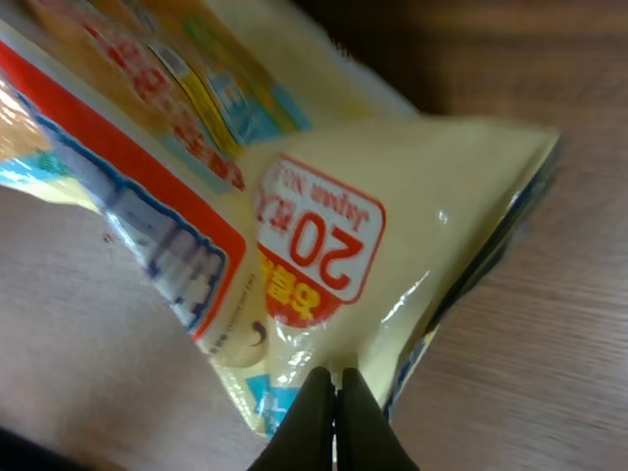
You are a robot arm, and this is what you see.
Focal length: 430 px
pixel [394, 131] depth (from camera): 3.6 inches
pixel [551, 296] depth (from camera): 4.9 inches
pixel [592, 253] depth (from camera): 4.5 inches
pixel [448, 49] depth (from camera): 4.2 inches
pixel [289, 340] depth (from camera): 3.8 inches
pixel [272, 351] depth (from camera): 4.0 inches
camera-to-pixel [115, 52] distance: 3.9 inches
